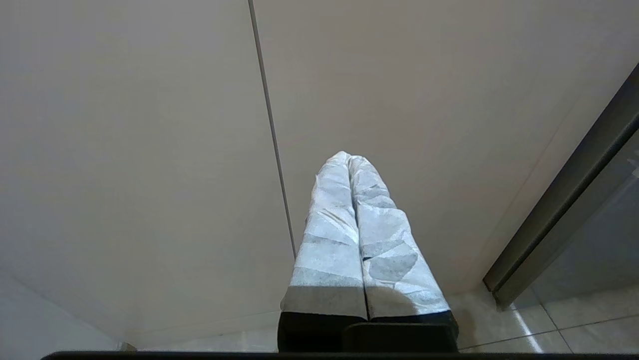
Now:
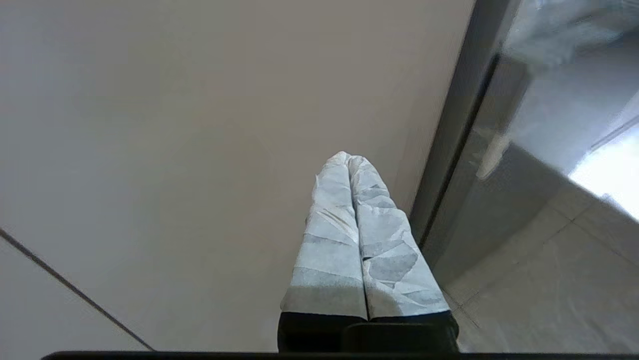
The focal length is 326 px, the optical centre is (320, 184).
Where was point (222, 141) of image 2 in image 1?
[413, 76]
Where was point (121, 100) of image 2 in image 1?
[364, 26]
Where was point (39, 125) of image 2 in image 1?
[312, 35]
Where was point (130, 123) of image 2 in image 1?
[361, 45]
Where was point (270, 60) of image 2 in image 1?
[476, 13]
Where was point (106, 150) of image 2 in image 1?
[338, 63]
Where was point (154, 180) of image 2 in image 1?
[356, 96]
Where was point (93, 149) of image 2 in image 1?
[331, 60]
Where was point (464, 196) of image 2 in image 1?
[613, 188]
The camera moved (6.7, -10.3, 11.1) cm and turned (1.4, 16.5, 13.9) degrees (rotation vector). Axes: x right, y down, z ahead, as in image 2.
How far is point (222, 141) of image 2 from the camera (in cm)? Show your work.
In image 1: (413, 76)
Lens distortion: small
Without the rotation = (413, 76) rotated by (-1.4, -16.5, -13.9) degrees = (291, 80)
Shift in x = 291 − 222 = 69 px
Pixels from centre = 291 − 320 = -29 px
Depth = (focal length × move right − pixels from centre × move ahead) / shift = (326 × 6.7 − (-29) × 11.1) / 69 = (2184.2 − (-321.9)) / 69 = 2506.1 / 69 = 36.3 cm
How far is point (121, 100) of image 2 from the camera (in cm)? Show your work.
In image 1: (364, 26)
Lens distortion: small
Without the rotation = (364, 26) rotated by (-1.4, -16.5, -13.9) degrees = (232, 38)
Shift in x = 232 − 121 = 111 px
Pixels from centre = 232 − 320 = -88 px
Depth = (focal length × move right − pixels from centre × move ahead) / shift = (326 × 6.7 − (-88) × 11.1) / 111 = (2184.2 − (-976.8)) / 111 = 3161 / 111 = 28.5 cm
